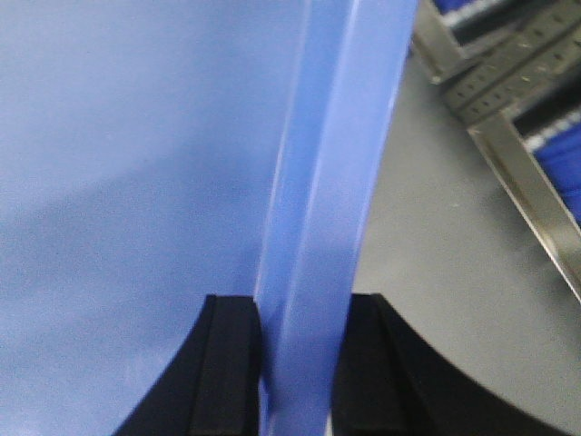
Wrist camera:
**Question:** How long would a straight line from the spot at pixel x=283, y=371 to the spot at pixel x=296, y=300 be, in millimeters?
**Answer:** 16 mm

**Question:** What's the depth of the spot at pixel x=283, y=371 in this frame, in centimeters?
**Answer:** 9.8 cm

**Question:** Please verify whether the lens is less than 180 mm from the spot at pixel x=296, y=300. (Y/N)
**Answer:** Y

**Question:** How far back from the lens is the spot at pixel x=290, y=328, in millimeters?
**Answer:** 96 mm

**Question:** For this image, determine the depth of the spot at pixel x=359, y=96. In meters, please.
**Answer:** 0.096 m

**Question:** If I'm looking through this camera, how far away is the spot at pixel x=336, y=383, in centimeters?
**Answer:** 9.2 cm

